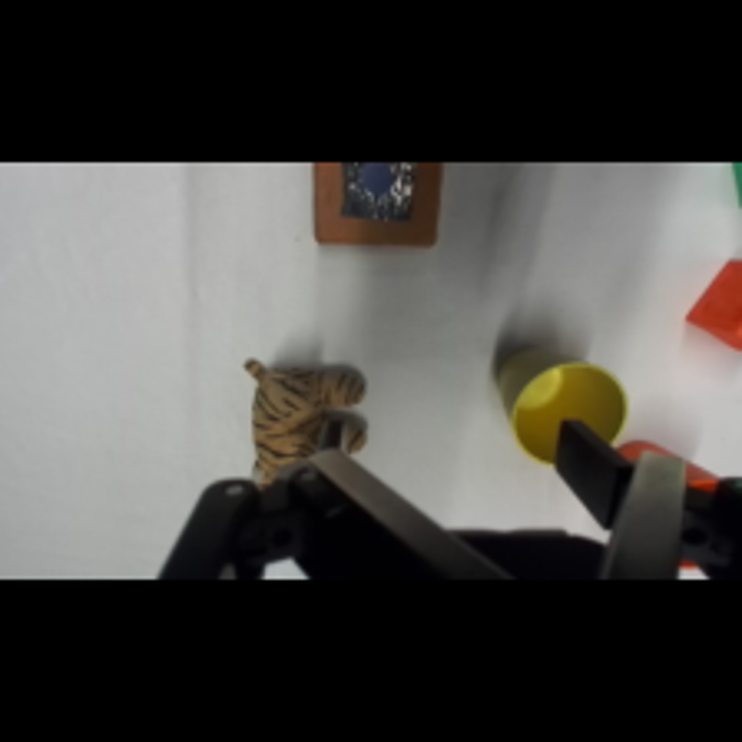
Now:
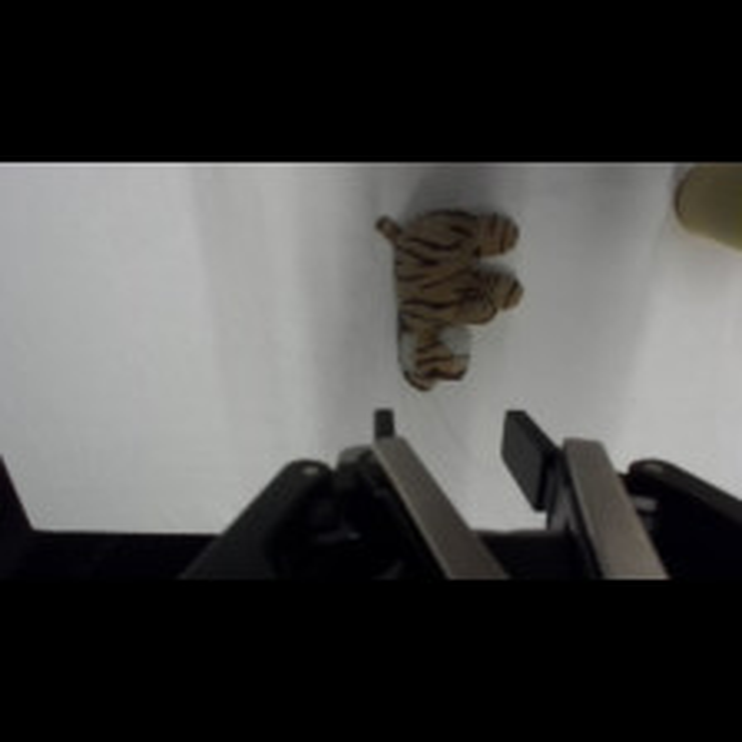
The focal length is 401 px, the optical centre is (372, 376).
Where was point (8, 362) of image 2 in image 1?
out of view
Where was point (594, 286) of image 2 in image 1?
[432, 438]
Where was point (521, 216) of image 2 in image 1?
[371, 374]
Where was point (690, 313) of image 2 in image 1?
[510, 468]
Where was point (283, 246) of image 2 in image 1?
[160, 371]
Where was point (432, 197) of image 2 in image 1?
[295, 350]
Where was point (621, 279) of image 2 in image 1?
[453, 435]
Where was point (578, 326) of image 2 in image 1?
[418, 468]
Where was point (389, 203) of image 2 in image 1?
[258, 350]
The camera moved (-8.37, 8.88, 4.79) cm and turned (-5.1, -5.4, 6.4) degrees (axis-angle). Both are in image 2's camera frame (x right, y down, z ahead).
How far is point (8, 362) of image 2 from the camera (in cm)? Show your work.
Match in image 1: out of view, so can't triangulate
Depth ≈ 38.7 cm
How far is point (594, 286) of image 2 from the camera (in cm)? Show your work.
Match in image 1: (432, 438)
Lens distortion: small
With the camera's turn undone = (432, 438) rotated by (5.1, 5.4, -6.4) degrees = (475, 394)
Parallax in x = 475 - 594 = -119 px
Pixels from centre = 475 - 372 = 103 px
Depth = (focal length * move right - pixels from centre * move ahead) / parallax = (401 * (-8.37) - 103 * 4.79) / (-119) = (-3356.37 - 493.37) / (-119) = -3849.74 / (-119) = 32.4 cm
